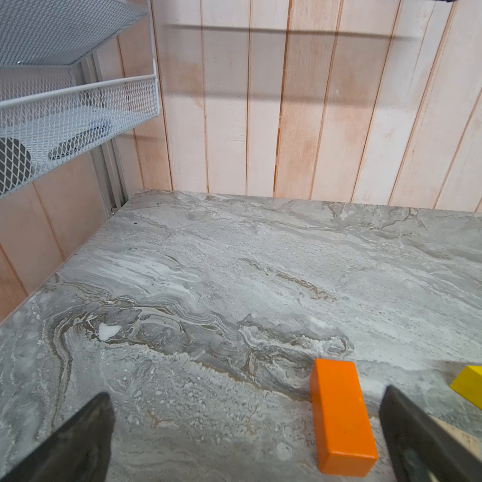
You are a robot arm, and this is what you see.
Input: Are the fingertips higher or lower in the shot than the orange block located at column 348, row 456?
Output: higher
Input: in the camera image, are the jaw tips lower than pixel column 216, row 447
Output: no
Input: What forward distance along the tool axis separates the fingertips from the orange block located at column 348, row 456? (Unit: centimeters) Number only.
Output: 2.5
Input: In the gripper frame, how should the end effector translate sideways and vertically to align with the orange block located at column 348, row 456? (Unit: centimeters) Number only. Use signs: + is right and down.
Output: [5.9, 8.2]
